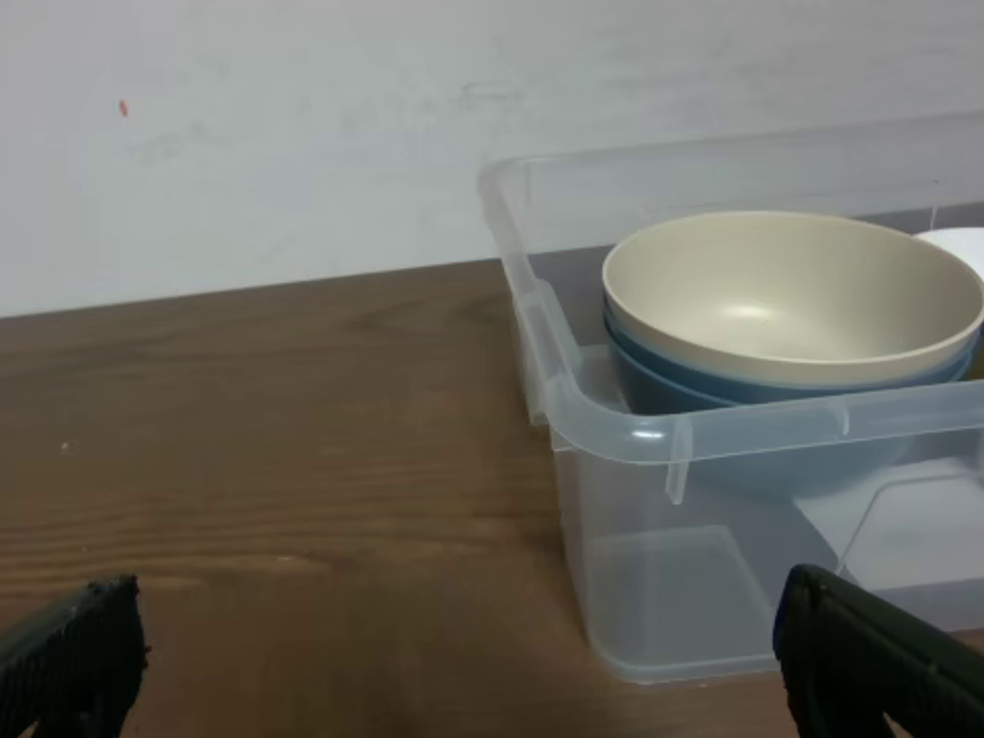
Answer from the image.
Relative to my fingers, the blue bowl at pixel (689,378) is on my right.
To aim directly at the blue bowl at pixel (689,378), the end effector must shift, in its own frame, down.
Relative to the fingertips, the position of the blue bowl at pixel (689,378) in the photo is higher.
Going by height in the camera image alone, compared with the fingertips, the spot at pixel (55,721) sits lower.
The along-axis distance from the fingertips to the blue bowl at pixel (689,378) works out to 18.8 centimetres.
